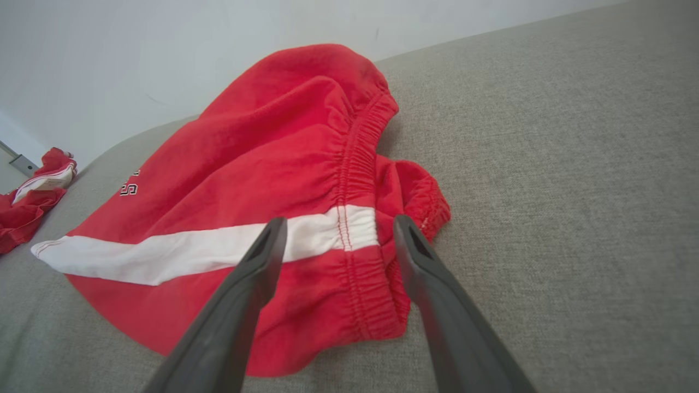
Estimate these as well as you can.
camera range gap point [398, 134] over the gathered elastic waistband located at [355, 164]: 6.6 cm.
camera distance difference point [94, 334] vs point [325, 207]: 5.1 cm.
point-to-point distance the gathered elastic waistband located at [355, 164]–point [325, 207]: 2.6 cm.
closest between point [480, 103] and point [618, 304]: Point [618, 304].
viewer distance to point [96, 305]: 18.0 cm.
est. distance point [480, 103] to point [618, 304]: 14.7 cm.
camera range to point [292, 301]: 11.4 cm.
point [292, 301] ↔ point [94, 334] distance: 17.3 cm.
